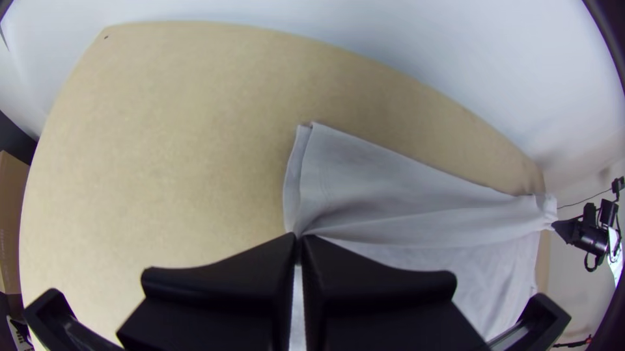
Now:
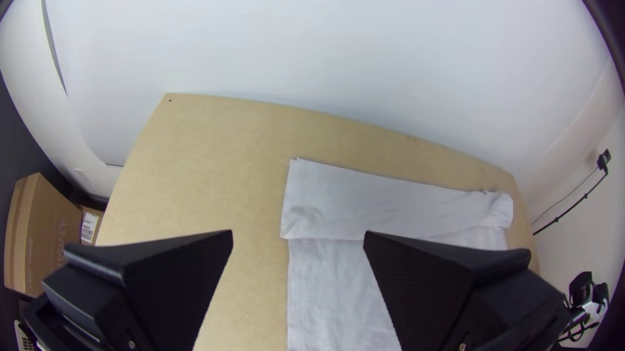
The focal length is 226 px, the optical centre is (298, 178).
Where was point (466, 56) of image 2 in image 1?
[559, 32]
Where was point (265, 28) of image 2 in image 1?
out of view
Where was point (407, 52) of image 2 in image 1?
out of view
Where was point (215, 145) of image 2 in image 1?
[154, 108]
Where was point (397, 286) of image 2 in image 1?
on the gripper
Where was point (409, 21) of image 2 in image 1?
out of view
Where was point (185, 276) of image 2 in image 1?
on the gripper
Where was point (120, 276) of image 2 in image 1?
on the gripper
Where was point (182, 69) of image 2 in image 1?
out of view
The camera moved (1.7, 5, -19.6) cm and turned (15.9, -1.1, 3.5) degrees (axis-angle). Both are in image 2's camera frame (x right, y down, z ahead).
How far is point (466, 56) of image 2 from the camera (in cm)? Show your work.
Same point in image 1: (559, 32)
Lens distortion: too large to triangulate
Depth by eye ≈ 32.6 cm
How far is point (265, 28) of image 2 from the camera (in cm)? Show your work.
Same point in image 1: out of view, so can't triangulate
Depth by eye ≈ 32.5 cm
